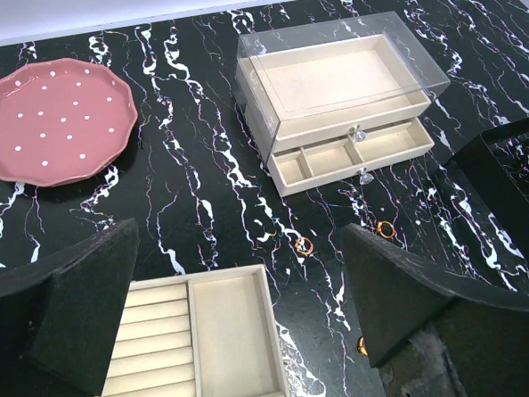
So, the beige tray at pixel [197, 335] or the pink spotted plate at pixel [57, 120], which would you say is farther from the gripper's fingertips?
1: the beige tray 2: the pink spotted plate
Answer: 2
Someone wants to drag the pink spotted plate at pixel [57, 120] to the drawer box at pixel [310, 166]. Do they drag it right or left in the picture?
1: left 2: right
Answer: 2
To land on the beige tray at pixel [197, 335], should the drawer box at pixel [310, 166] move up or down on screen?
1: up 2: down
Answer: 2
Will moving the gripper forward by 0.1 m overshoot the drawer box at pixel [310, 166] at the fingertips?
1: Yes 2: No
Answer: 2
